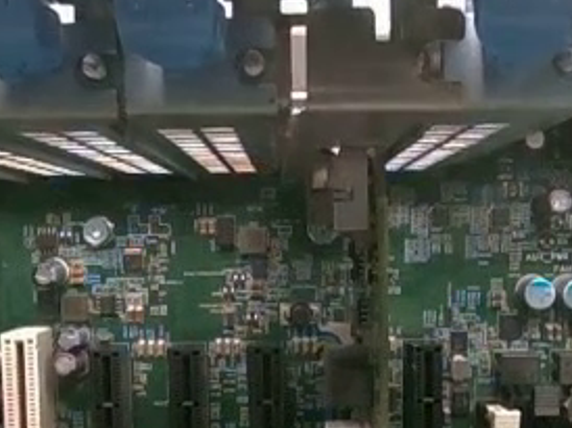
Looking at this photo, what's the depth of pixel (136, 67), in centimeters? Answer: 10.7 cm
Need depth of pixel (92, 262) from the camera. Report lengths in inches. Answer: 8.5 in
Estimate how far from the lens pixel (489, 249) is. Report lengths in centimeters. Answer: 21.5 cm
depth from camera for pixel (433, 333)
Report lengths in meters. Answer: 0.215 m
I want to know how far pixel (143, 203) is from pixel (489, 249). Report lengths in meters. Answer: 0.091 m
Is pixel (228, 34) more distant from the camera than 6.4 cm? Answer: Yes
